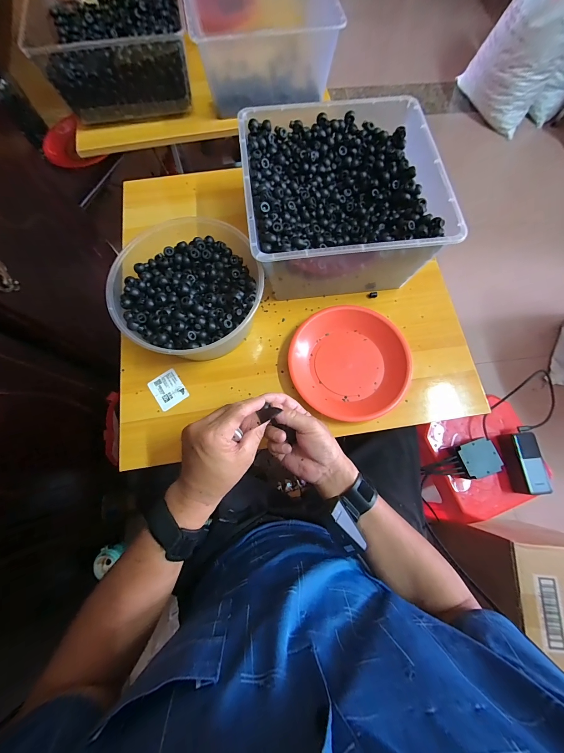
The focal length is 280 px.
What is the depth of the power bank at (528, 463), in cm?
64.2
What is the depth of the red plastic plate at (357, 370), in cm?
48.5
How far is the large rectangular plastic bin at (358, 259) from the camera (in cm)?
48.4
